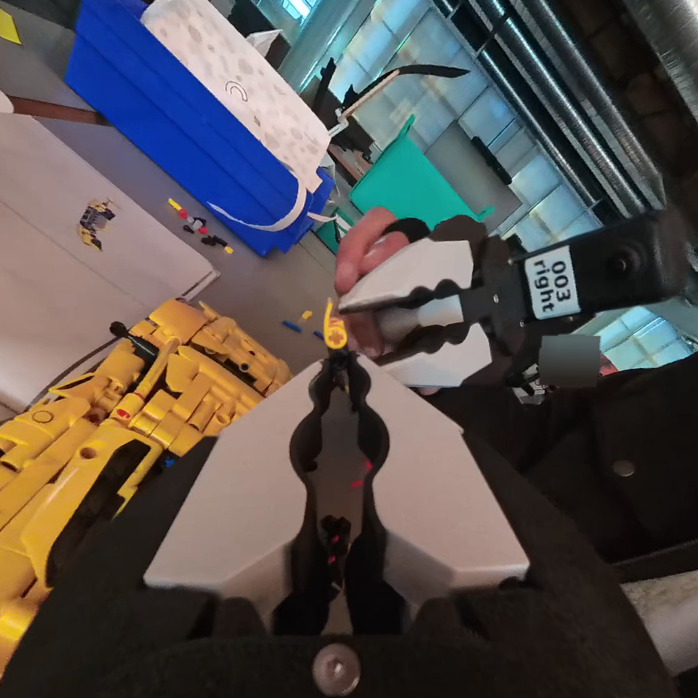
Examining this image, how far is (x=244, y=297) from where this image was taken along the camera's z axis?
41.4 centimetres

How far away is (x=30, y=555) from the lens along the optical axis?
4.01 inches

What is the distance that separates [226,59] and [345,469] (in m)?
0.53

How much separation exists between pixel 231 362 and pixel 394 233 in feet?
0.43

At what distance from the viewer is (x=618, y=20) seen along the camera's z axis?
14.178 ft

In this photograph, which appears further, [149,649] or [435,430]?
[435,430]

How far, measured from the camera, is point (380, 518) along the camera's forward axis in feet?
0.23

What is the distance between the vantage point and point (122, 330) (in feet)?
0.65

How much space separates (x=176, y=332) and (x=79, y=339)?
50 millimetres

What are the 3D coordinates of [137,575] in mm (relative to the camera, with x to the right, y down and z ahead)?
(-35, 38, 60)

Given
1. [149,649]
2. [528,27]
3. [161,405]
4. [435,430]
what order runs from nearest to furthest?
[149,649] < [435,430] < [161,405] < [528,27]

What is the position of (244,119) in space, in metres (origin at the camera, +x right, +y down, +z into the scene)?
(-0.133, -0.280, 0.532)

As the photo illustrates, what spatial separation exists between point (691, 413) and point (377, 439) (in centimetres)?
34.4

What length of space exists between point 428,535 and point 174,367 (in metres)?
0.14

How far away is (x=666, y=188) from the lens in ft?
15.77

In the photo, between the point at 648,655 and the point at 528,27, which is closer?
the point at 648,655

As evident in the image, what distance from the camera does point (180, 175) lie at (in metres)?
0.48

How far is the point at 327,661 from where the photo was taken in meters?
0.05

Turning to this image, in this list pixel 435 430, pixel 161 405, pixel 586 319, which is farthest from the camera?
pixel 586 319

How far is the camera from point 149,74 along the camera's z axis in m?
0.44

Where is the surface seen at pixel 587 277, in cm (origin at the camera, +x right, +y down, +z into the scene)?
(13.2, -3.7, 22.8)

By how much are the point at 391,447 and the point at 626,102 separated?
622.7cm
